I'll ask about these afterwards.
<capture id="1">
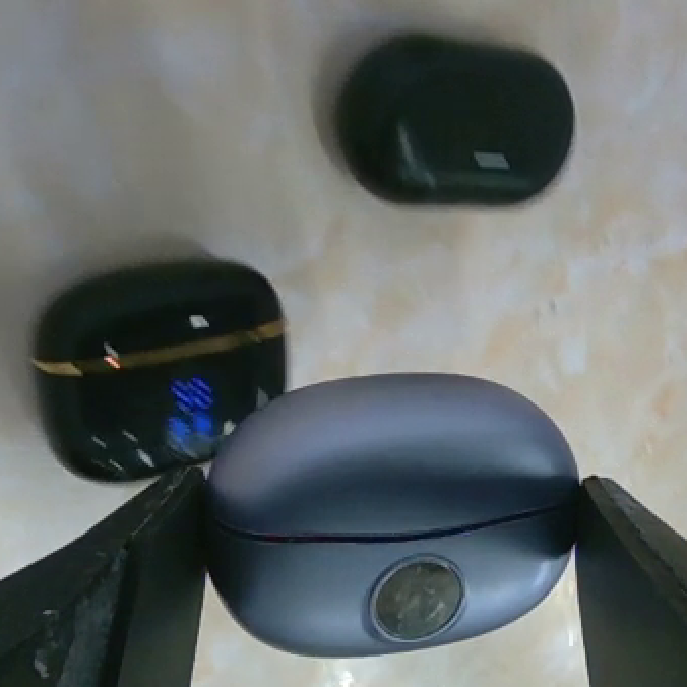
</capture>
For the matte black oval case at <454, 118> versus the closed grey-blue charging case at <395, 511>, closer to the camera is the closed grey-blue charging case.
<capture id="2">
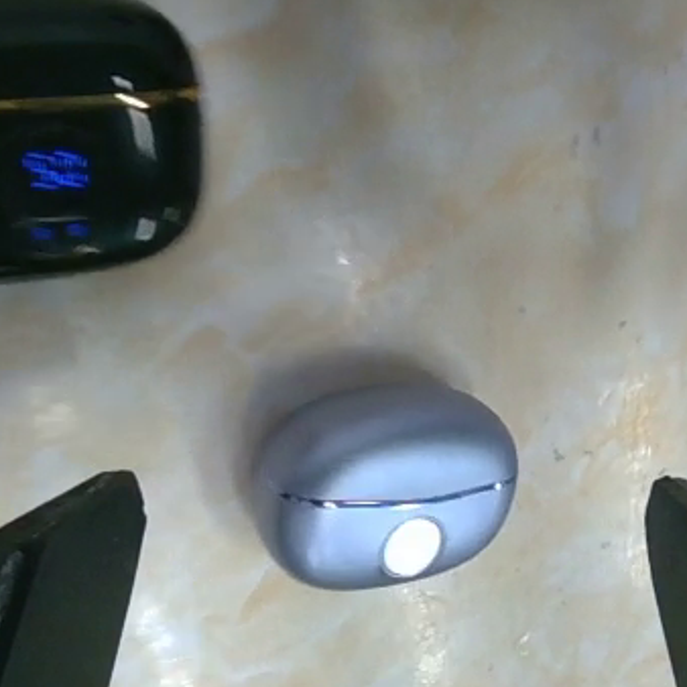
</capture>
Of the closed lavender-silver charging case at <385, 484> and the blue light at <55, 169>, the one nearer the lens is the blue light.
